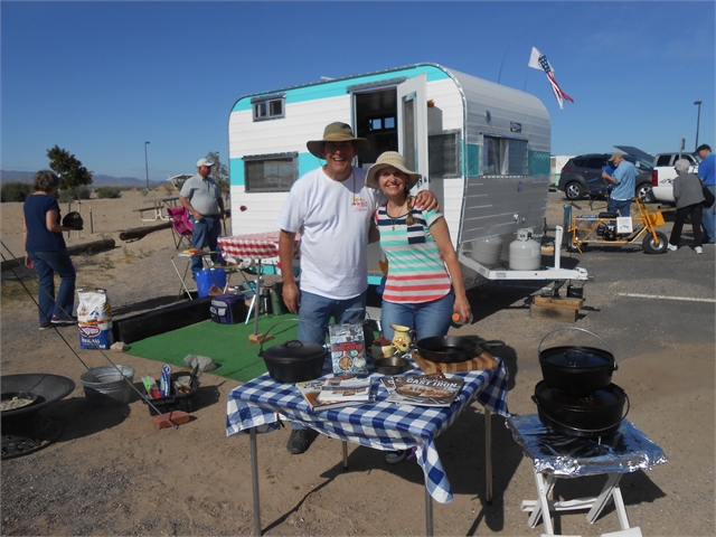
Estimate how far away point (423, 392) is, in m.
2.344
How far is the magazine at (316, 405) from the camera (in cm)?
233.6
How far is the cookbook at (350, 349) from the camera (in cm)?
257.4
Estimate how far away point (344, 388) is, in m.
2.387
